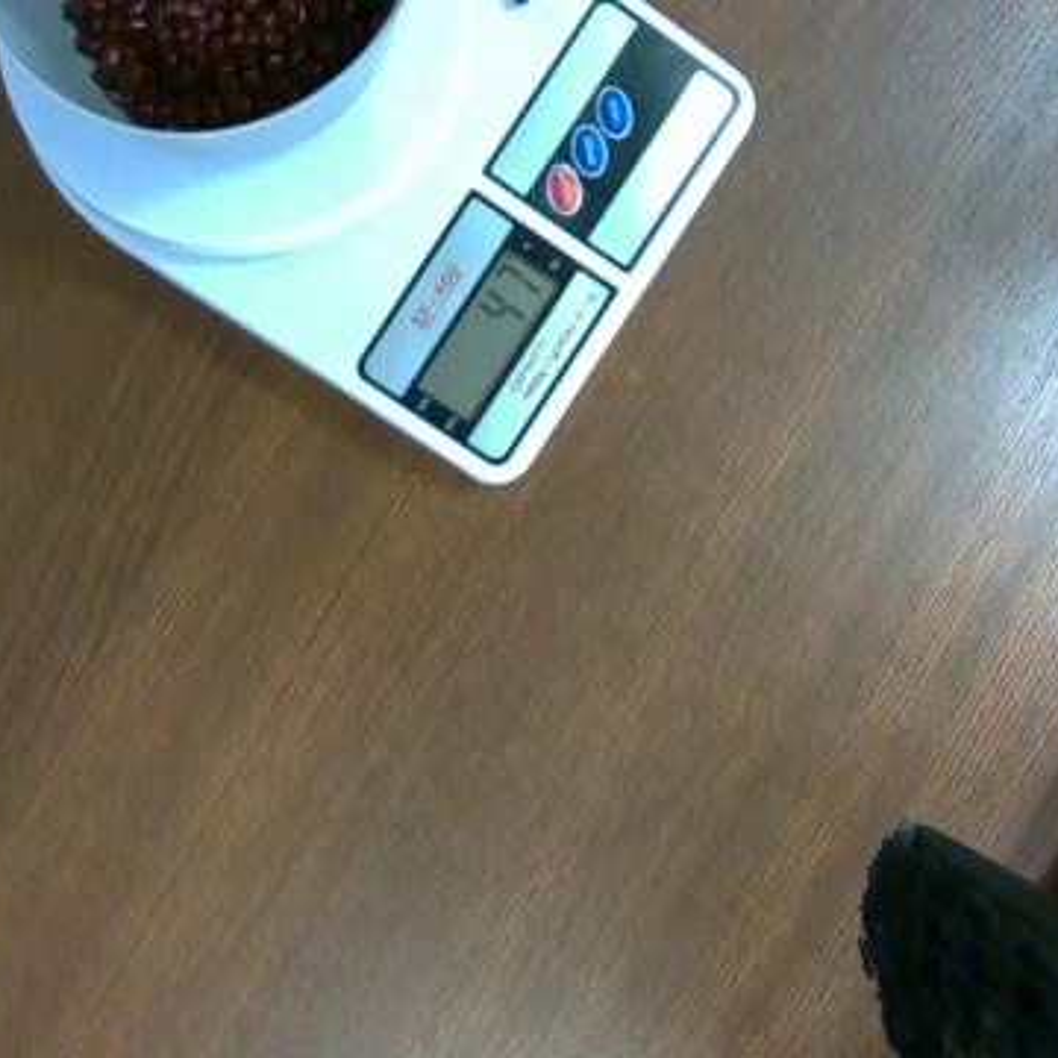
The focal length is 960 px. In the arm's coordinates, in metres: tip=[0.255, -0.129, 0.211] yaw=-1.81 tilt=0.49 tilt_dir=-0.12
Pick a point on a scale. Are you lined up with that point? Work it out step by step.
Scale: pixel (430, 245)
Going straight down, the gripper lands at: (473, 652)
Offset right in the image ≈ -0.014 m
Offset up in the image ≈ 0.127 m
Image right, in the arm's axes = (cos(yaw), sin(yaw)) = (cos(-1.81), sin(-1.81)) = (-0.237, -0.972)
Image up, in the arm's axes = (-sin(yaw), cos(yaw)) = (0.972, -0.237)
Move = offset right · image right + offset up · image up = -0.014 · (-0.237, -0.972) + 0.127 · (0.972, -0.237) = (0.127, -0.016) m
New position = tip + move = (0.255, -0.129) + (0.127, -0.016) = (0.382, -0.145) m
Length of the move = √(0.127² + (-0.016)²) = 0.128 m
Lined up (within 0.02 m)? 0.128 ≥ 0.02, so no
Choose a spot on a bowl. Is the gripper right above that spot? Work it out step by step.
Bowl: pixel (60, 74)
Going straight down, the gripper lands at: (473, 652)
Offset right in the image ≈ -0.107 m
Offset up in the image ≈ 0.156 m
Image right, in the arm's axes = (cos(yaw), sin(yaw)) = (cos(-1.81), sin(-1.81)) = (-0.237, -0.972)
Image up, in the arm's axes = (-sin(yaw), cos(yaw)) = (0.972, -0.237)
Move = offset right · image right + offset up · image up = -0.107 · (-0.237, -0.972) + 0.156 · (0.972, -0.237) = (0.177, 0.067) m
New position = tip + move = (0.255, -0.129) + (0.177, 0.067) = (0.432, -0.062) m
Length of the move = √(0.177² + 0.067²) = 0.189 m
Lined up (within 0.02 m)? 0.189 ≥ 0.02, so no
